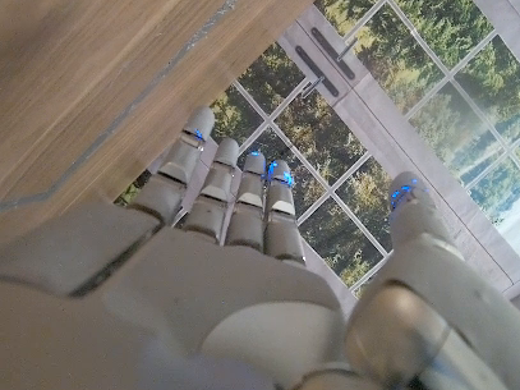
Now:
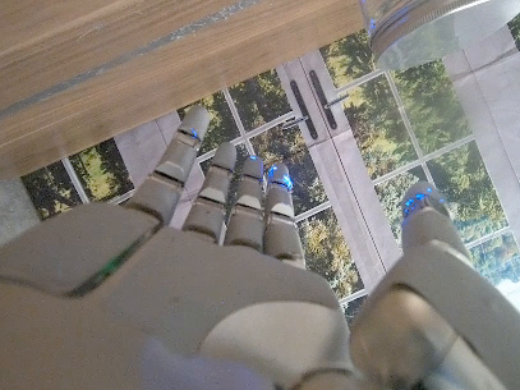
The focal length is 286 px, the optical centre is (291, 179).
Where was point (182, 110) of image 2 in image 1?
hidden
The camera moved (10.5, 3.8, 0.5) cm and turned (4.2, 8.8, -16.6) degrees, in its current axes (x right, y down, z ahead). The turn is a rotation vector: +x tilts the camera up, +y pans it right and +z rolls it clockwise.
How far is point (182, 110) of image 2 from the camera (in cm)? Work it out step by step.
In image 1: hidden, so can't triangulate
Depth: about 61.1 cm
